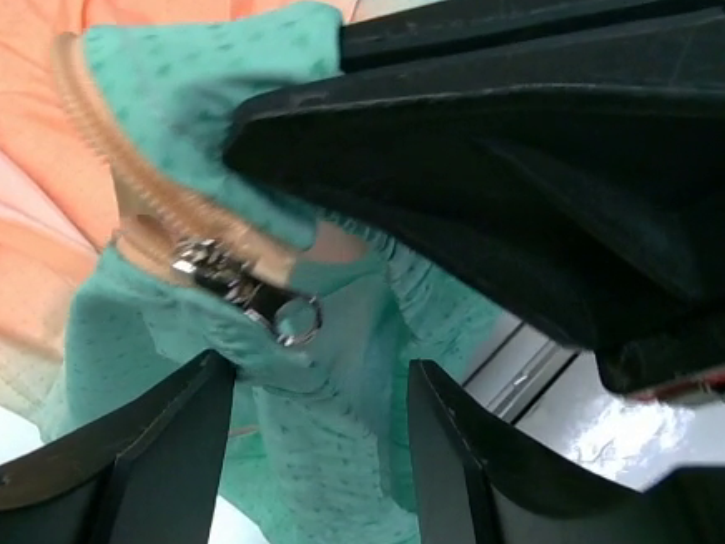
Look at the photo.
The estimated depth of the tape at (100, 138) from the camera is 98mm.
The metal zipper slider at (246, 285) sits 110mm from the camera.
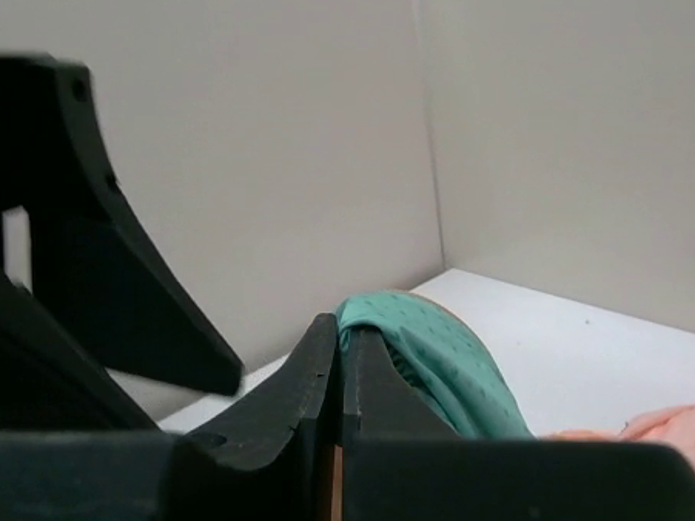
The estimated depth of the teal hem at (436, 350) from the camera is 140mm.
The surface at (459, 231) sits 1009mm from the camera.
